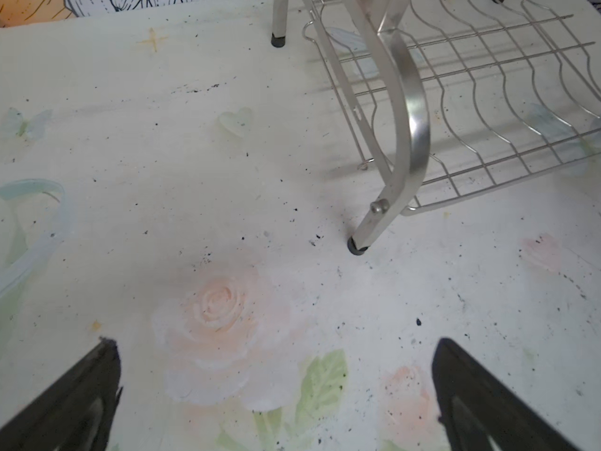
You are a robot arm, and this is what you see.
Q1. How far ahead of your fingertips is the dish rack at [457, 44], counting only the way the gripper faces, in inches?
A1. 14.0

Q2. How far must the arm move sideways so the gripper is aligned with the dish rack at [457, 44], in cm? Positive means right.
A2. +21.9

